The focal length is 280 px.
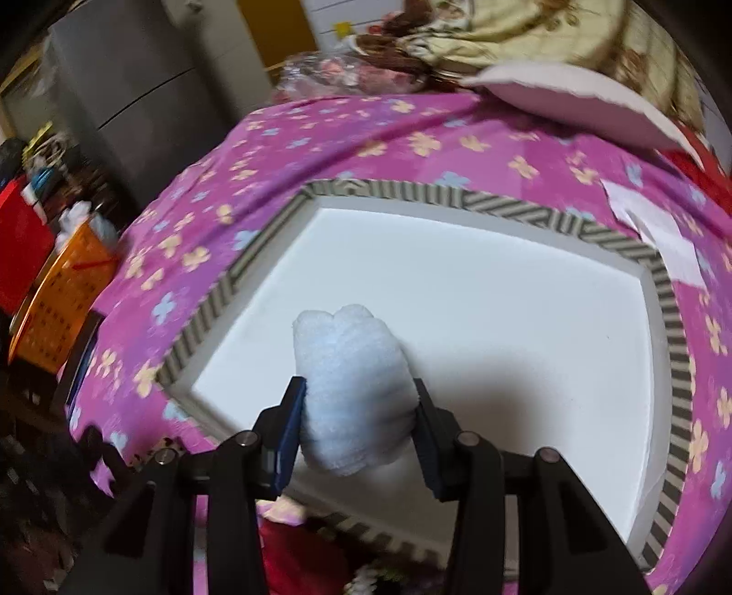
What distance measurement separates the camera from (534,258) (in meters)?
0.18

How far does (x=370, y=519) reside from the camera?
0.12 metres

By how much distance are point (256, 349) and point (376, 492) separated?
0.13 meters

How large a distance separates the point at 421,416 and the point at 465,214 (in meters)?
0.17

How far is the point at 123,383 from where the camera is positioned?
0.741 feet

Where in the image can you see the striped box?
(673, 329)

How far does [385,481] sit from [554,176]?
13.54 inches

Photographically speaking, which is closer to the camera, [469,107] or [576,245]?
[576,245]

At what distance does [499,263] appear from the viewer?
187 mm

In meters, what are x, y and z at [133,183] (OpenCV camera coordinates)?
(-0.899, -0.532, 0.789)

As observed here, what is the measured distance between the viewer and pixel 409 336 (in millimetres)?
175

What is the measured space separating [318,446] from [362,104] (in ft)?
2.10

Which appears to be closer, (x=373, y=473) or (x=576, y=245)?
(x=373, y=473)

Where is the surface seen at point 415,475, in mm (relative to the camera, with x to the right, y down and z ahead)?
(33, 87, 129)

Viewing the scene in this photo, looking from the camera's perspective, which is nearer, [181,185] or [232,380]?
[232,380]

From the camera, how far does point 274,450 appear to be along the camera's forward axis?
0.07 m

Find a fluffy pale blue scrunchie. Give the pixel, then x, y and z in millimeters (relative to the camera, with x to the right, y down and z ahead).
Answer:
(352,384), at (0, 26, 100)

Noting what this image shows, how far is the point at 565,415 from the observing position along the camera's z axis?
0.12 m

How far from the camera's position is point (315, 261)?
234mm
